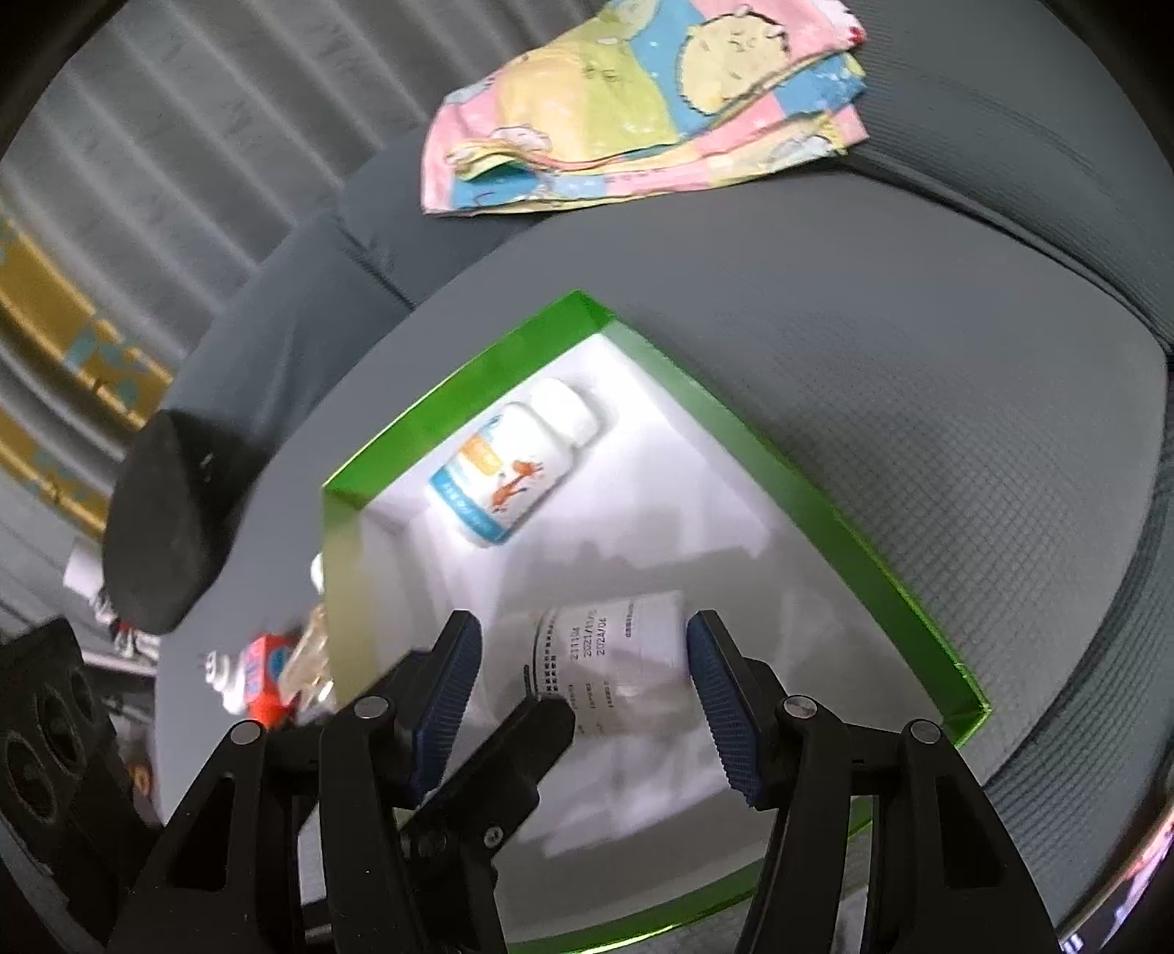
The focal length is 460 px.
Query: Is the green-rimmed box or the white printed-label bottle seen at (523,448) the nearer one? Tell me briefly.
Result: The green-rimmed box, by the look of it.
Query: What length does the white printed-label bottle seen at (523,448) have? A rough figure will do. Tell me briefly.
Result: 90 millimetres or so.
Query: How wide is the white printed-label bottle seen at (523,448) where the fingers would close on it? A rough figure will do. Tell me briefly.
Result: That'd be about 49 millimetres.
